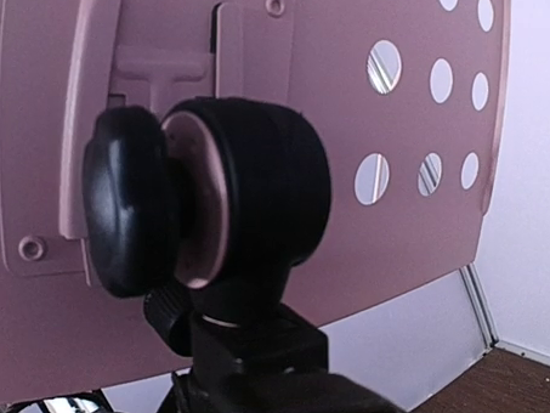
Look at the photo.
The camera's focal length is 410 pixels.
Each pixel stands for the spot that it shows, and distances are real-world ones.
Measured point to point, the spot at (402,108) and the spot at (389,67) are 16 mm apart.
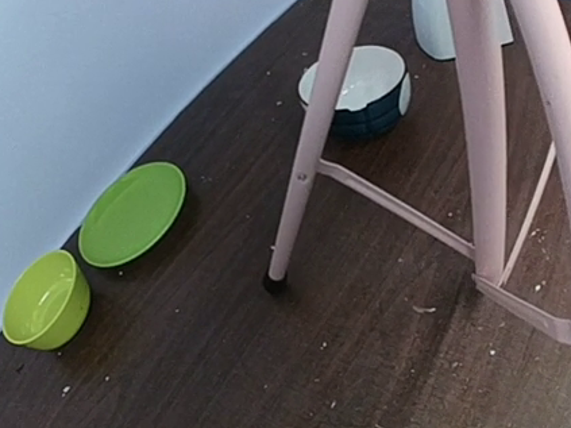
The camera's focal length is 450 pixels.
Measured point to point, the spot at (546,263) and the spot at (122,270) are 412 mm apart.
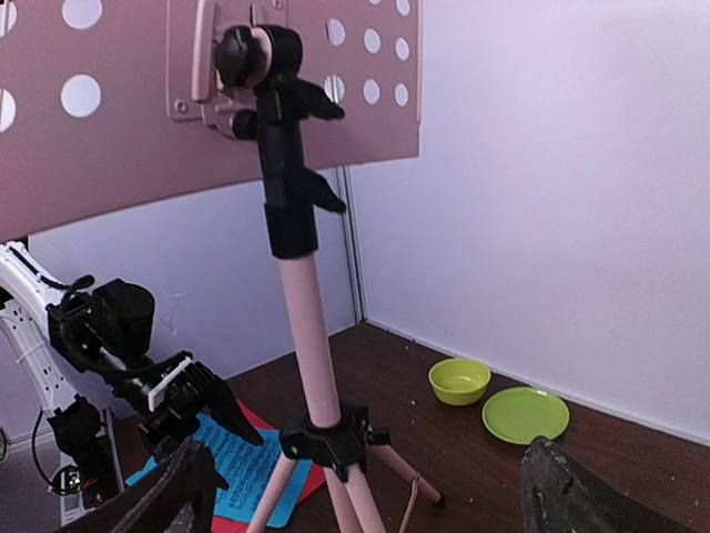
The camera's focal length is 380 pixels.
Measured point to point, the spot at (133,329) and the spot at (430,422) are 494 mm apart.
